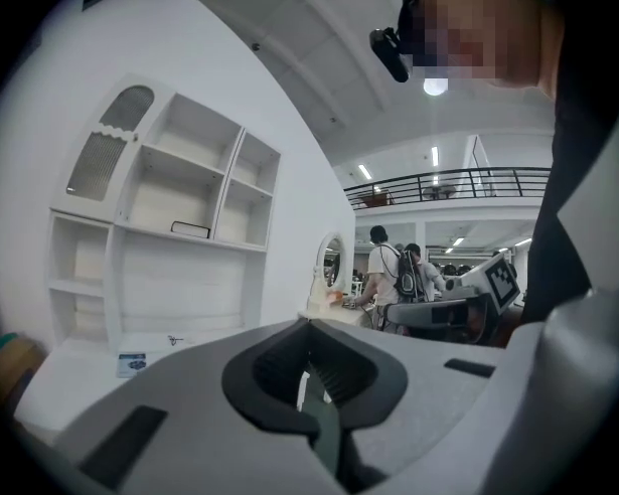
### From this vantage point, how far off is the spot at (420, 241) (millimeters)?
3457 millimeters

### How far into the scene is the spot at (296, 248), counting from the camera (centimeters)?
134.1 centimeters

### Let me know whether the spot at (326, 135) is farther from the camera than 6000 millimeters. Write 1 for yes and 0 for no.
0

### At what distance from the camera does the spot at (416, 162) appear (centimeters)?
397.5 centimeters

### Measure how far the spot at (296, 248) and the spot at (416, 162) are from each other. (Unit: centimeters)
523.7 centimeters

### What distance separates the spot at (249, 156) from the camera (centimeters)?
89.1 centimeters

